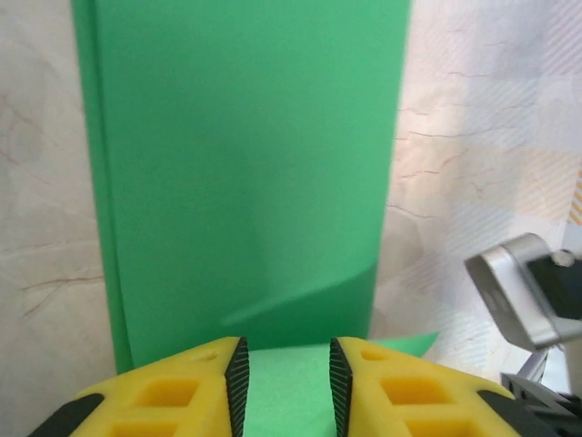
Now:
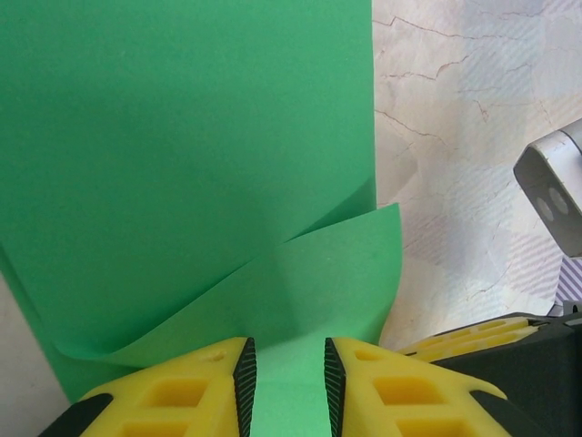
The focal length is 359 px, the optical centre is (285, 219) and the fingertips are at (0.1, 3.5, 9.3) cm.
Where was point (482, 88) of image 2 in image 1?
[479, 172]
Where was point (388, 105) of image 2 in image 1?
[399, 199]
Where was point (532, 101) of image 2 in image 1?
[524, 174]
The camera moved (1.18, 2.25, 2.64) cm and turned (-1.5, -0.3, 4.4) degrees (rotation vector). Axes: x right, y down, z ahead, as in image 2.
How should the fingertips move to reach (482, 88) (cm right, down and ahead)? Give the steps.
Same point in image 1: (479, 172)
Lens distortion: small
Corrected for the turn = (479, 172) rotated by (1.5, 0.3, -4.4) degrees = (478, 147)
Disparity in y = 147 - 88 = 59 px
Pixels from centre = 147 - 219 = -72 px
Depth = (focal length * move down - pixels from centre * move ahead) / disparity = (359 * 2.25 - (-72) * 2.64) / 59 = (807.75 - (-190.08)) / 59 = 997.83 / 59 = 16.9 cm
Right of the camera: about 9.4 cm
Down from the camera: about -6.3 cm
From the fingertips = (right, down, depth) - fingertips = (9.4, -6.3, 16.9) - (0.1, 3.5, 9.3) = (9.3, -9.8, 7.6) cm
Would the fingertips close on that exact spot? no
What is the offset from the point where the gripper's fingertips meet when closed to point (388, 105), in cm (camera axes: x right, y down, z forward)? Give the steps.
Same point in image 1: (399, 199)
Lens distortion: small
Corrected for the turn = (399, 199) rotated by (1.5, 0.3, -4.4) degrees = (399, 181)
Disparity in y = 181 - 105 = 76 px
Pixels from centre = 181 - 219 = -38 px
Depth = (focal length * move down - pixels from centre * move ahead) / disparity = (359 * 2.25 - (-38) * 2.64) / 76 = (807.75 - (-100.32)) / 76 = 908.07 / 76 = 11.9 cm
Right of the camera = (x - centre x) * depth / focal length = (388 - 285) * 11.9 / 359 = 3.4 cm
Down from the camera = (y - centre y) * depth / focal length = (105 - 219) * 11.9 / 359 = -3.8 cm
From the fingertips = (right, down, depth) - fingertips = (3.4, -3.8, 11.9) - (0.1, 3.5, 9.3) = (3.3, -7.3, 2.6) cm
Would the fingertips close on that exact spot? no
